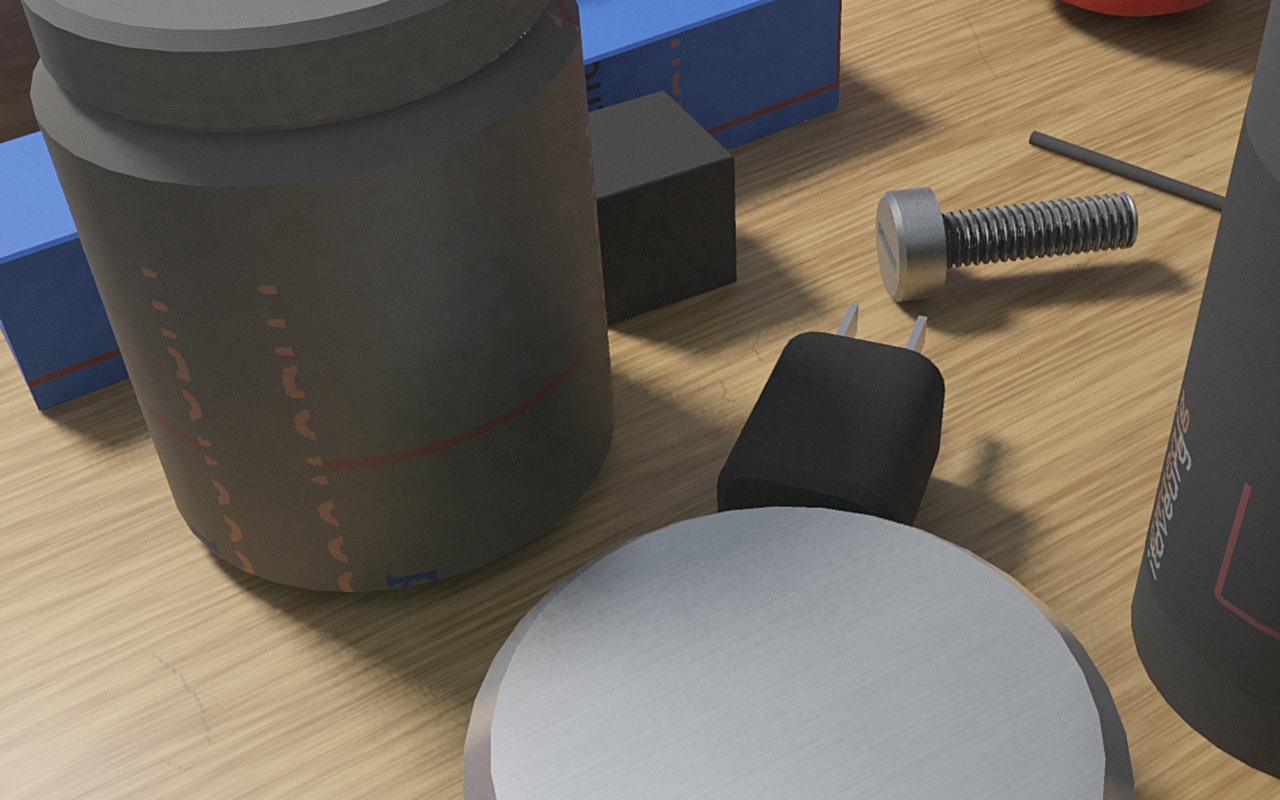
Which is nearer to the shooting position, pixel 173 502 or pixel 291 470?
pixel 291 470

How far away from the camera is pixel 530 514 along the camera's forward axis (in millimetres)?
256

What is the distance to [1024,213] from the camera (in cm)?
30.8

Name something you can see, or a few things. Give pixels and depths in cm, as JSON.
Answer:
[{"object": "block", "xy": [660, 206], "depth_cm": 30.0}, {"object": "charger", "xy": [840, 428], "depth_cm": 24.2}]

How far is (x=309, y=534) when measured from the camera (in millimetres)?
244

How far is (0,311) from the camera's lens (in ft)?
0.936

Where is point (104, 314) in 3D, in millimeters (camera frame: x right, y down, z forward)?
(-106, -17, 297)

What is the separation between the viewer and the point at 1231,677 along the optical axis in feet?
0.711

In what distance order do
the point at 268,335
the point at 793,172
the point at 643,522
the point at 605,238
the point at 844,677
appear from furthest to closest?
1. the point at 793,172
2. the point at 605,238
3. the point at 643,522
4. the point at 268,335
5. the point at 844,677

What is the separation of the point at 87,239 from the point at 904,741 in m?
0.138

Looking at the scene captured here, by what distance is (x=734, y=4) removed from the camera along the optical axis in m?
0.342

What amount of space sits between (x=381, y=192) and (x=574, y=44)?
0.041 metres

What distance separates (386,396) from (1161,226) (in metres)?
0.187

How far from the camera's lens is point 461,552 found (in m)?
0.251

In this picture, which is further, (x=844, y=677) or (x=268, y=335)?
(x=268, y=335)

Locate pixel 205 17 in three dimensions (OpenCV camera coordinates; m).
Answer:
(-0.056, -0.049, 0.194)

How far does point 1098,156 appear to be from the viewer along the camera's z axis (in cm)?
34.5

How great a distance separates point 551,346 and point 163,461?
7.2 centimetres
